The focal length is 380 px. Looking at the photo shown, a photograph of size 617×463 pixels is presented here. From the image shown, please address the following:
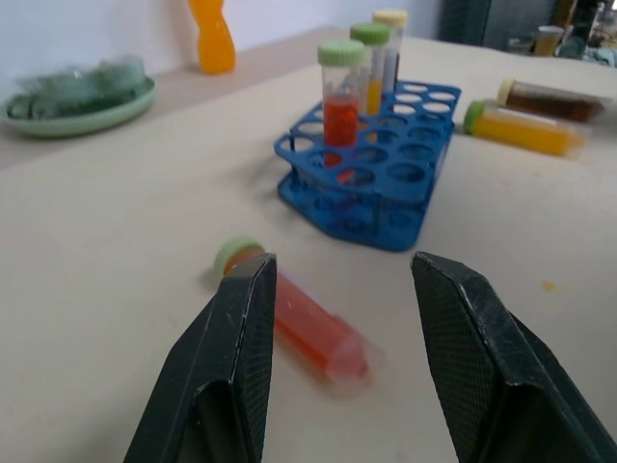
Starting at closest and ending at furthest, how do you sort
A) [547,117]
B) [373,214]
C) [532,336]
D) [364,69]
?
[532,336] < [373,214] < [364,69] < [547,117]

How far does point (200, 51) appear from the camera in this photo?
621 millimetres

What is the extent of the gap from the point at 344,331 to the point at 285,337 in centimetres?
3.6

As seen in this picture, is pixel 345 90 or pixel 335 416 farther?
pixel 345 90

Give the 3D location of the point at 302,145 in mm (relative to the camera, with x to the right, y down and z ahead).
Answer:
(-7, -87, 371)

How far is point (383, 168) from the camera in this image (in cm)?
27.5

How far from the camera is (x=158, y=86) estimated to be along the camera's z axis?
0.595 meters

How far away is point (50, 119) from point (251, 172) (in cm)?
29.3

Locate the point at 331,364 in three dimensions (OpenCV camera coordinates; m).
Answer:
(0.010, 0.063, 0.183)

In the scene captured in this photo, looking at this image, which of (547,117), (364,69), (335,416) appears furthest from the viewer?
(547,117)

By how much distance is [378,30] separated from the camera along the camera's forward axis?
0.307 meters

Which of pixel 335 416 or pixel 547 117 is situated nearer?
pixel 335 416

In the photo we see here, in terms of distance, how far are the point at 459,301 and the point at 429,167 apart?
21.9cm

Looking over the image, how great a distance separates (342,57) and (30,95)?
0.432 metres

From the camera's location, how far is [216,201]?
12.90 inches

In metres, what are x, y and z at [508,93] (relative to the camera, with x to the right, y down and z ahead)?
(0.240, -0.171, 0.452)

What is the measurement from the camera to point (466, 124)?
1.342 ft

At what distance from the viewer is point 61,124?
0.442m

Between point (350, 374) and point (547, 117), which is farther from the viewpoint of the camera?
point (547, 117)

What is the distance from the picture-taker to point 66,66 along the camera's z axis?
0.549 meters

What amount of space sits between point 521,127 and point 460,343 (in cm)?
38.4

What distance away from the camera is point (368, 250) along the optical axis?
0.269 metres

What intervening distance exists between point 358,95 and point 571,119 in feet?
0.998
